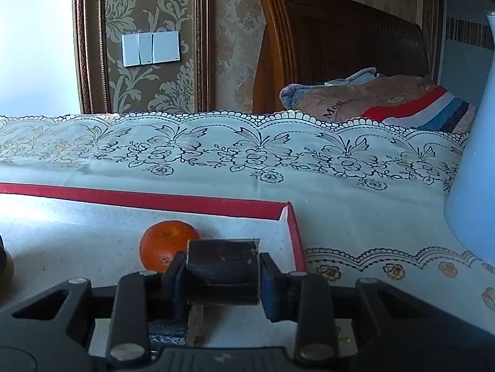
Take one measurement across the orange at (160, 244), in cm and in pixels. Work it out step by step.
Real span ~ 4.0 cm
Endpoints: (142, 262), (185, 222)
Apparent span = sqrt((185 - 142)**2 + (262 - 222)**2) = 59 px
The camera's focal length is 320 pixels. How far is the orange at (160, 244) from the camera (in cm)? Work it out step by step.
Distance = focal length * real span / apparent span = 320 * 4.0 / 59 = 21.7 cm
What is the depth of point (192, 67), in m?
0.95
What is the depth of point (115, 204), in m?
0.26
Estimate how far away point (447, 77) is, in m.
2.62
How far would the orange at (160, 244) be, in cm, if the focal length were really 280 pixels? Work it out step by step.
Distance = focal length * real span / apparent span = 280 * 4.0 / 59 = 19.0 cm
